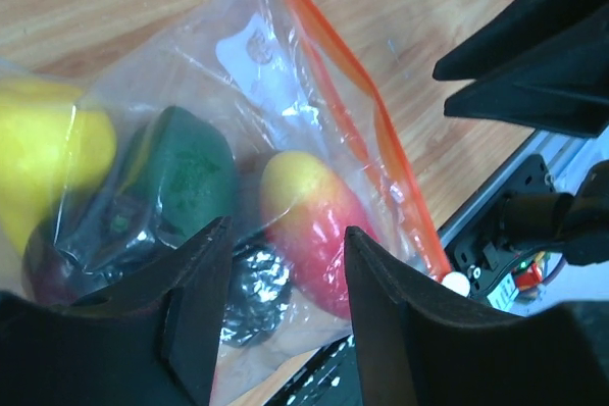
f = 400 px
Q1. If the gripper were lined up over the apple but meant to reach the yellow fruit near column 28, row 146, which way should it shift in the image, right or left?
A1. left

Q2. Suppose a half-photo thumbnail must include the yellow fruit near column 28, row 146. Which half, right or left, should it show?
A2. left

